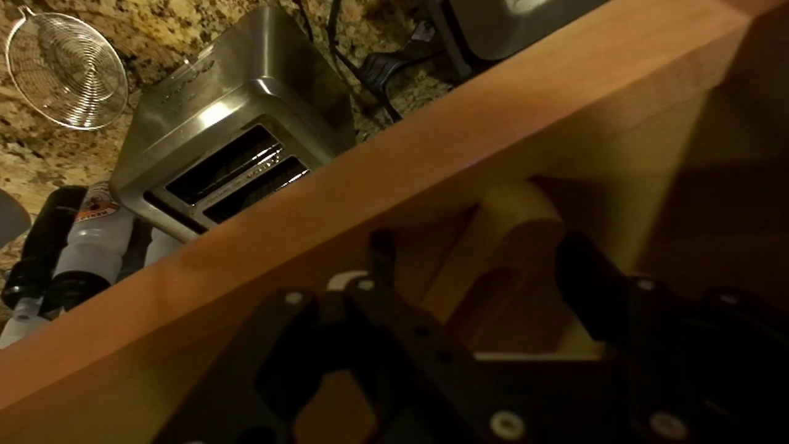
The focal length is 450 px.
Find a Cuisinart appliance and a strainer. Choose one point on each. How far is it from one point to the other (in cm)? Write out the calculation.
Cuisinart appliance: at (242, 122), depth ≈ 47.6 cm
Strainer: at (66, 71), depth ≈ 60.1 cm
Gap in the image plane ≈ 29.2 cm
Depth gap = 60.1 - 47.6 = 12.5 cm
Total distance = √(gap in the image plane² + depth gap²) = √(29.2² + 12.5²) = 31.8 cm
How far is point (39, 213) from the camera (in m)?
0.758
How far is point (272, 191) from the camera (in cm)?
56.6
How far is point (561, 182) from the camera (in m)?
0.161
